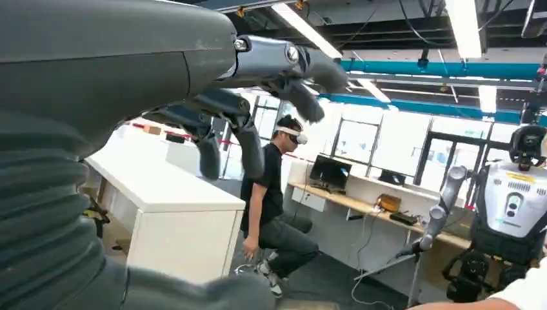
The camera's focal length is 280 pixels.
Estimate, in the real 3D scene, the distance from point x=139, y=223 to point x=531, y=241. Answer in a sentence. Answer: distance from point x=139, y=223 to point x=531, y=241 is roughly 1.74 meters
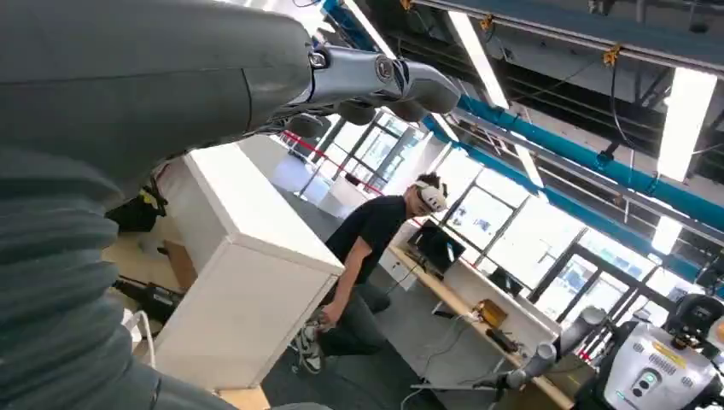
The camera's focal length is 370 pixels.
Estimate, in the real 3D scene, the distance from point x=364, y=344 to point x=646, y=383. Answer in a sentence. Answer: distance from point x=364, y=344 to point x=646, y=383 is roughly 1.13 meters
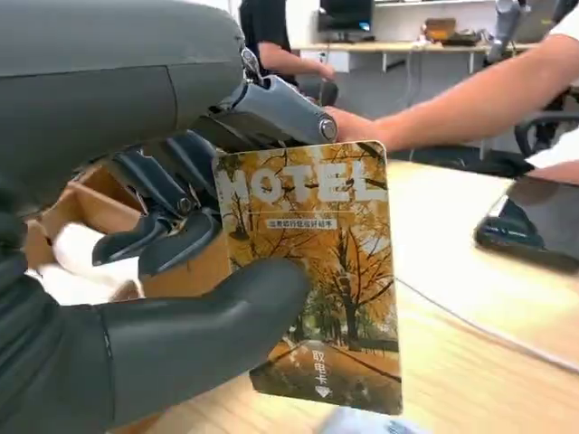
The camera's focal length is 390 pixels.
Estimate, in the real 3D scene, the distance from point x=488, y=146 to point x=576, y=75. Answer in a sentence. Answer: distance from point x=488, y=146 to point x=576, y=75 is roughly 2.28 meters
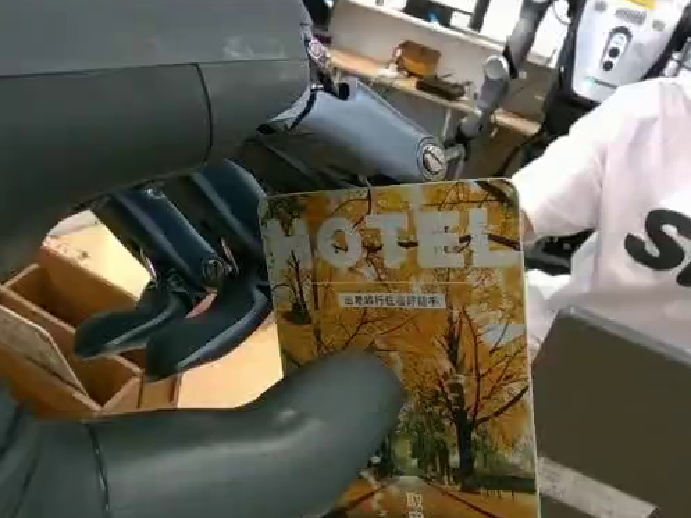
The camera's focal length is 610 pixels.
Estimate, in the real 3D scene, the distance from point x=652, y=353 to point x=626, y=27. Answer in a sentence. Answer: distance from point x=652, y=353 to point x=626, y=27 is roughly 1.72 meters
